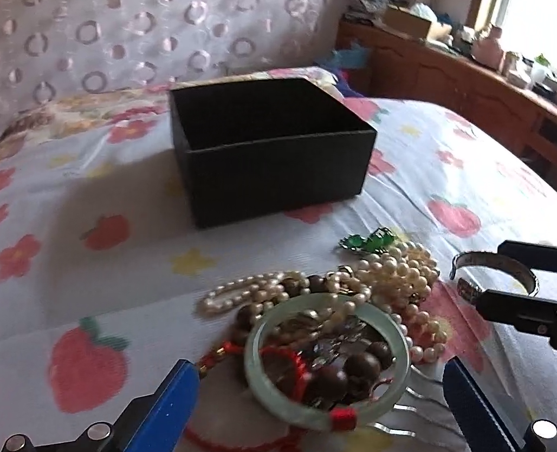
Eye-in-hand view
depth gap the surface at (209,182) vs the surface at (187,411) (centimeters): 9.7
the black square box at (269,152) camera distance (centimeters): 19.4
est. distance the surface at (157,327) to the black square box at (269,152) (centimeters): 11.5
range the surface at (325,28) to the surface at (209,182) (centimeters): 223.2
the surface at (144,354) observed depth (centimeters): 14.7
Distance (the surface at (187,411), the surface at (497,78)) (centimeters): 157.6
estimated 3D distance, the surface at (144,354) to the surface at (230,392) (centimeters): 4.8
